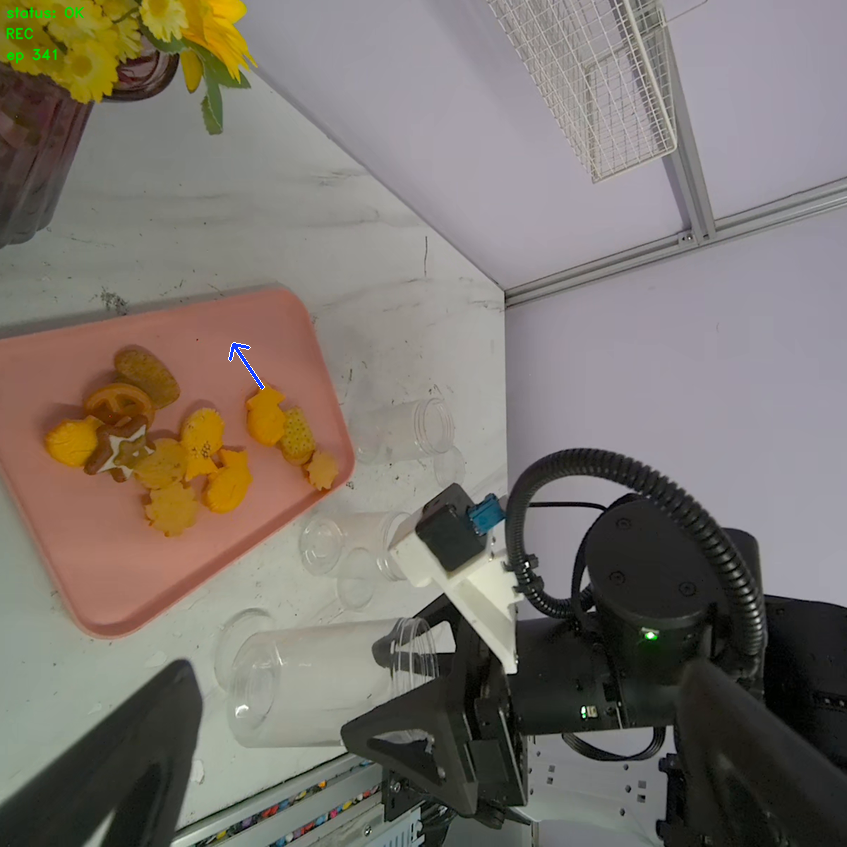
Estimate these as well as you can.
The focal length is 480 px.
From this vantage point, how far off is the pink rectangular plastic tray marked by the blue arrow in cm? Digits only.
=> 48.1
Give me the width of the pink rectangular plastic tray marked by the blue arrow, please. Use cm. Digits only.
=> 30.5
